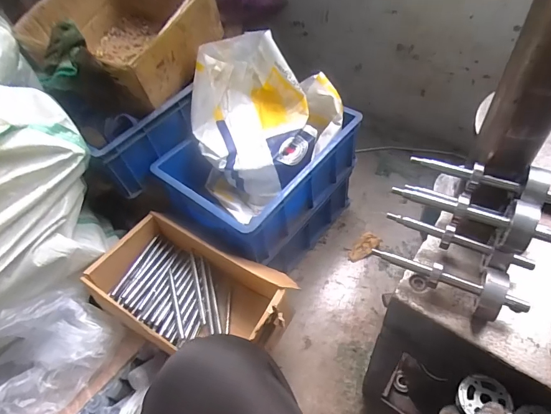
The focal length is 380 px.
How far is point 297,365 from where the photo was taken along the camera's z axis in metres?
0.81

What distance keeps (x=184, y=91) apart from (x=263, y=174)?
239mm

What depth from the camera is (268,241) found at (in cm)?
77.3

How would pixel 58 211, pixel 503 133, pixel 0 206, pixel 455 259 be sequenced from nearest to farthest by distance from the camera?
pixel 503 133
pixel 455 259
pixel 0 206
pixel 58 211

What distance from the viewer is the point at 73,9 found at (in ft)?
2.75

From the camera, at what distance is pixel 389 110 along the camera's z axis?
1181 millimetres

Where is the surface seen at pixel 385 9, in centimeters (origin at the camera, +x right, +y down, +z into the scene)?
(30.2, -54.2, 102.6)

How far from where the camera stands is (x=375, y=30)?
1087mm

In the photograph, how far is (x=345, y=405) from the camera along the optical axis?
76.4 centimetres

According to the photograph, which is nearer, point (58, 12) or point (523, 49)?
point (523, 49)

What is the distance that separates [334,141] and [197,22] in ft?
1.23

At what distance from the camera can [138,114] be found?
0.76m

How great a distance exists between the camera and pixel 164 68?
75.1cm

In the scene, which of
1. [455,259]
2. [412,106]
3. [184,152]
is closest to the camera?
[455,259]

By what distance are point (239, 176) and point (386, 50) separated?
2.032ft

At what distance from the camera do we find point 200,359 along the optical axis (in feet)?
1.20

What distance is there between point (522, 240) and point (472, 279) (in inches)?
3.46

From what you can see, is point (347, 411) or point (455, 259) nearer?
point (455, 259)

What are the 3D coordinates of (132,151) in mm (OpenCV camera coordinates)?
(-287, -111, 783)

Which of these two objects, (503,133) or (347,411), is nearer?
(503,133)

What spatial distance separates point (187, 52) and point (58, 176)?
35.5 centimetres

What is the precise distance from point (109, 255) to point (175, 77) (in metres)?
0.39

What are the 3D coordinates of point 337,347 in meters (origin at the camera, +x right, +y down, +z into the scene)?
(0.138, 0.309, 0.829)
